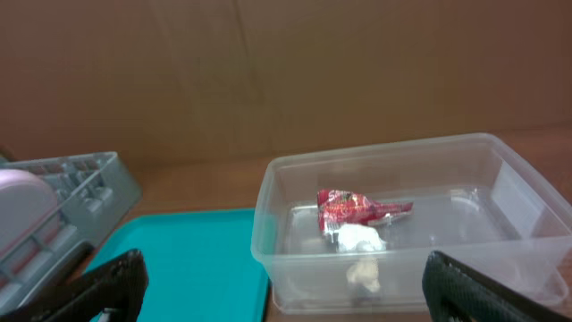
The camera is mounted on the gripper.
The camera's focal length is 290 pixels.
[request] lateral offset of the red wrapper from the gripper fingers? (Unit: m)
[reply] 0.087 metres right or so.
[request] up/down in my cam frame to face the big teal serving tray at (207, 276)
[reply] Go down.
[request] Would lining up on the big teal serving tray mean heading right? Reply YES or NO.
[reply] NO
